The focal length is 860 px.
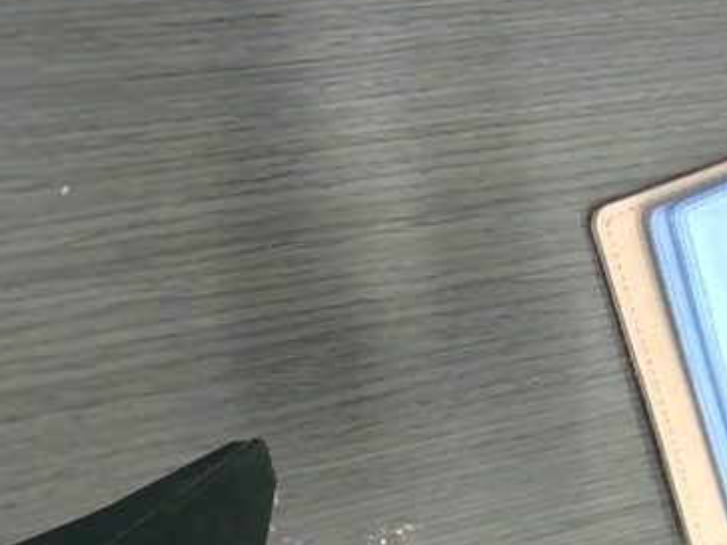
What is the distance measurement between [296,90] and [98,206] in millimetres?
51

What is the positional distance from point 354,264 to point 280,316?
0.070 feet

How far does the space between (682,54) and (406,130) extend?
0.073 m

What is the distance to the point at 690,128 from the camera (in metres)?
0.216

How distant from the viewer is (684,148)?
217 mm

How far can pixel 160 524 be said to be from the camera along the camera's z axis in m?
0.109

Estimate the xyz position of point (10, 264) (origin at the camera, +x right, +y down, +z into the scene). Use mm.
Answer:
(-75, -1, 206)

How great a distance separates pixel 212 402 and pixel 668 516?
0.127 meters

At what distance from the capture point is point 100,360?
0.689 feet

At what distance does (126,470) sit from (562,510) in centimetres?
11.0

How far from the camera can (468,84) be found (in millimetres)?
211

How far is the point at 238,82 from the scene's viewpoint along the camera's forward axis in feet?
0.678

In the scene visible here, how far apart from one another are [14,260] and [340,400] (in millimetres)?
78

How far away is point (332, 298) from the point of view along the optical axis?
213mm

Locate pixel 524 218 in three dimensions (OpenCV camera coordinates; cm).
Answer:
(4.1, -1.3, 21.5)

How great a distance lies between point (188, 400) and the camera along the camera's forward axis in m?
0.213

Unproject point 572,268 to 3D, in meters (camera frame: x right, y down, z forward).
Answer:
(0.054, -0.001, 0.217)

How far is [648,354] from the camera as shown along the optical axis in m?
0.219
